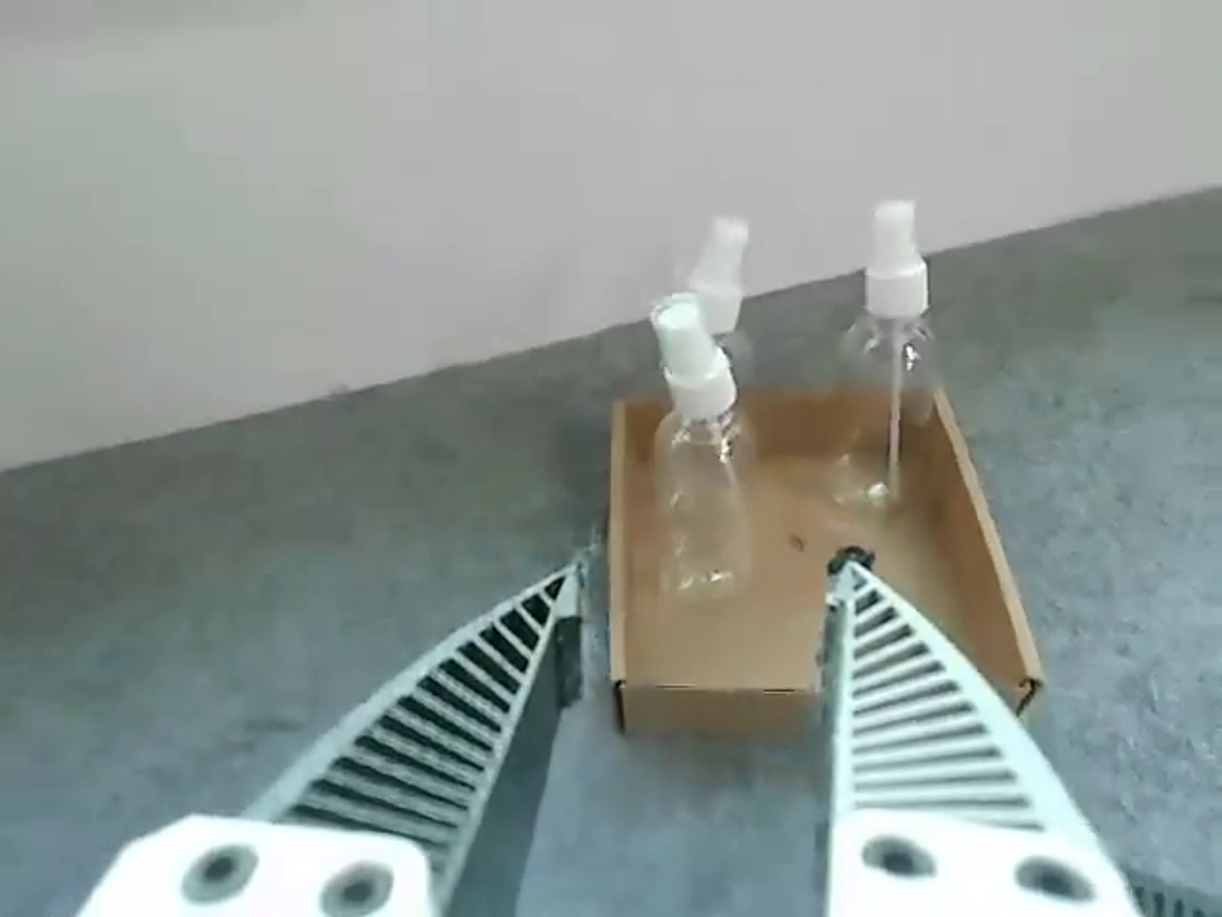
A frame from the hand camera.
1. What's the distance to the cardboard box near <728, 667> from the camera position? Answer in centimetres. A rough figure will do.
Approximately 35 centimetres.
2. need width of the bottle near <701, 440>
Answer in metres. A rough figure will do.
Somewhere near 0.04 metres.
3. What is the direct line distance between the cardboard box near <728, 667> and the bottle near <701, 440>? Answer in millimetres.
The distance is about 101 millimetres.
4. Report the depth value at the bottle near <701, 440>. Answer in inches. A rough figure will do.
The camera is 12 inches from the bottle near <701, 440>.
